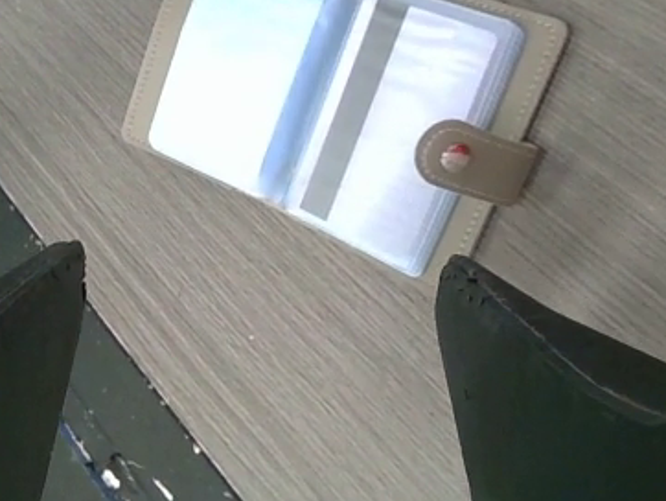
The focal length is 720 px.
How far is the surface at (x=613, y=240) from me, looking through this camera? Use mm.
roughly 240 millimetres
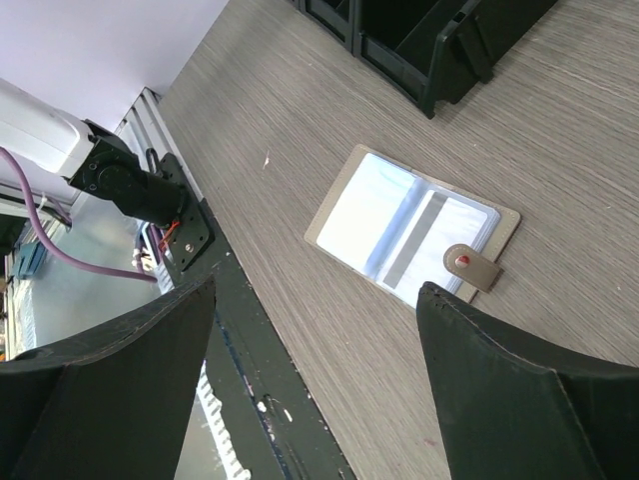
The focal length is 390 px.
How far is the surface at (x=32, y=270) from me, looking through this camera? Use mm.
roughly 791 millimetres
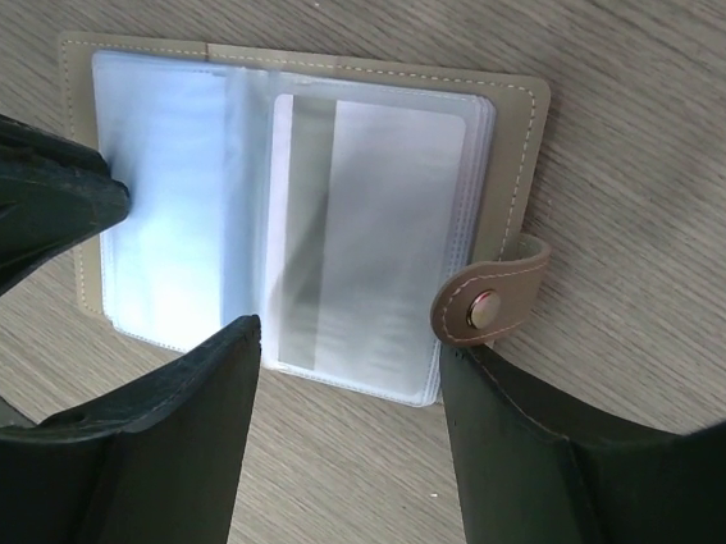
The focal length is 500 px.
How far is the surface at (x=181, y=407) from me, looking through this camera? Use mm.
roughly 84 millimetres
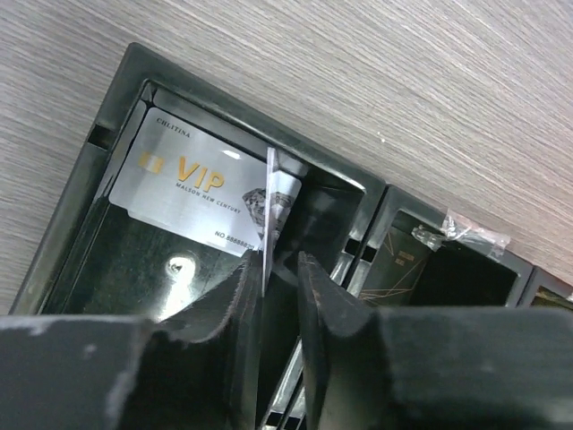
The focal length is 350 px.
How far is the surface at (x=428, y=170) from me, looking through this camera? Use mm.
roughly 270 millimetres
